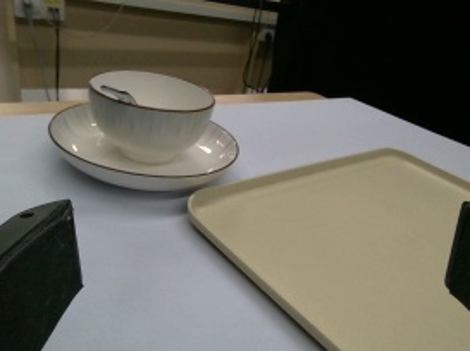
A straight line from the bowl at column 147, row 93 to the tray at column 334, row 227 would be 23.5 cm long.
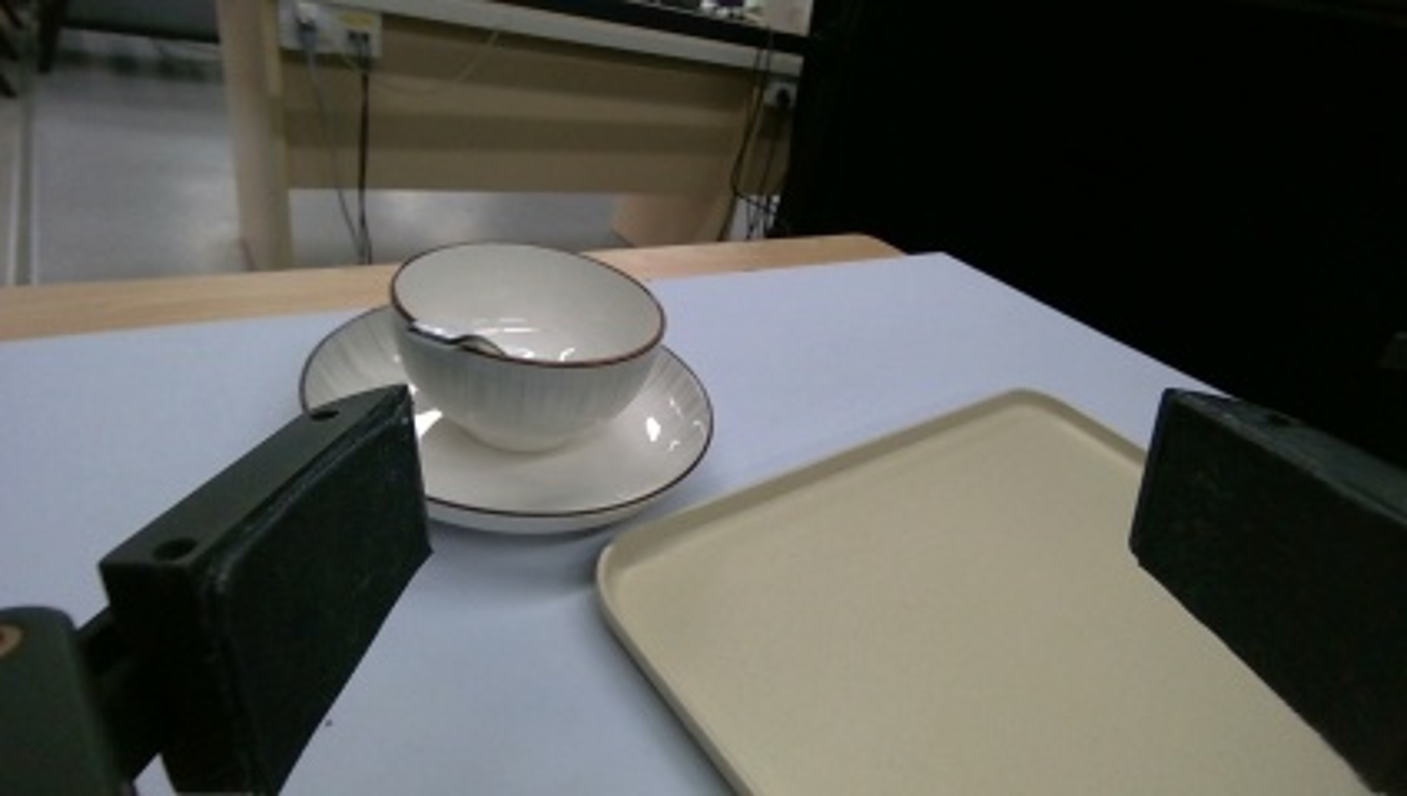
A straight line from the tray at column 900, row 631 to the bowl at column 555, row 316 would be 21.6 cm long.
